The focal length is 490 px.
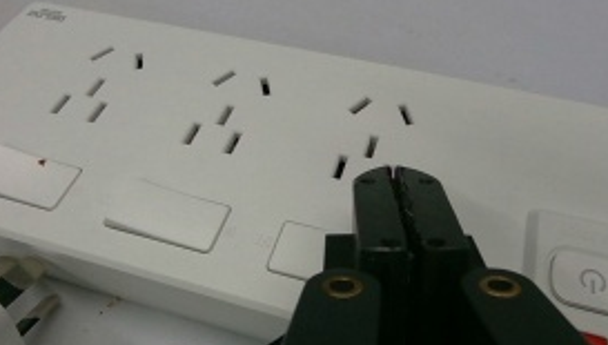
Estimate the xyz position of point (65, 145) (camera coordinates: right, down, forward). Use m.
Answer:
(-0.066, -0.008, 0.143)

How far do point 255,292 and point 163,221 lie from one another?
0.031 meters

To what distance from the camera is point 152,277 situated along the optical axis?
118 millimetres

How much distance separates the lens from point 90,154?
0.140 m

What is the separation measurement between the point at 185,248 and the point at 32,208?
4.4 centimetres

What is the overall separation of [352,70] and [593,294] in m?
0.092

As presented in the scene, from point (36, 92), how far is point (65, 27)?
1.22 inches

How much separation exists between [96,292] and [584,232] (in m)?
0.130

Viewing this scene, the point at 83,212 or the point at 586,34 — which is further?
the point at 586,34

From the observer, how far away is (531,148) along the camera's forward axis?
0.129m

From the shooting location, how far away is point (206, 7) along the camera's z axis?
216 mm

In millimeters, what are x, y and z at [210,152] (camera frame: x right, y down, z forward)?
(-25, -6, 137)

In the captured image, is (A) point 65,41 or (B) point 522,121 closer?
(B) point 522,121

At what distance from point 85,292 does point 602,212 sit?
5.52 inches

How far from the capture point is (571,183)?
0.121 meters

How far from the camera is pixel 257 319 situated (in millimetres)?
116

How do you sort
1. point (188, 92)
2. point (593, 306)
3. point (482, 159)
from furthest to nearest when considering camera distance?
point (188, 92) → point (482, 159) → point (593, 306)

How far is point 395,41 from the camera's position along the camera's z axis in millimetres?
194

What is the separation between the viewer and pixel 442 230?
7.8cm

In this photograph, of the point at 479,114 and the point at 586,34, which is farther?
the point at 586,34

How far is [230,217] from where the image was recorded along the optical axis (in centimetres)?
12.4

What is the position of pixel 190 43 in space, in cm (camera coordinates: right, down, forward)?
(-3.7, -4.3, 16.5)

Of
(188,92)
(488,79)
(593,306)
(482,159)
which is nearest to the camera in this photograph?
(593,306)
